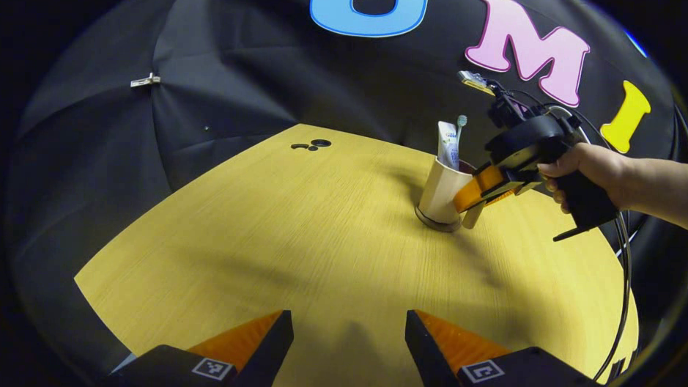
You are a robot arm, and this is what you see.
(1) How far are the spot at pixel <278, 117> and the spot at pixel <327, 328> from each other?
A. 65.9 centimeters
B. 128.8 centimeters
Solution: A
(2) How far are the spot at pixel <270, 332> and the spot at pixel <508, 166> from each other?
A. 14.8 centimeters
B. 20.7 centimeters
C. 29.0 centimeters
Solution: C
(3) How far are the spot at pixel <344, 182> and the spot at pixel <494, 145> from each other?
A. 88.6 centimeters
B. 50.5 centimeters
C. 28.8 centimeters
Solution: C
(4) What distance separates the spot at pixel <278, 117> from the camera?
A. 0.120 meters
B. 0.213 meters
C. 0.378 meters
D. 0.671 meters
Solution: D
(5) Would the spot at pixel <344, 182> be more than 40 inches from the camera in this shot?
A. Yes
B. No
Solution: B
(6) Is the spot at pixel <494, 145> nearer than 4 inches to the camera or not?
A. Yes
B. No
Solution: B
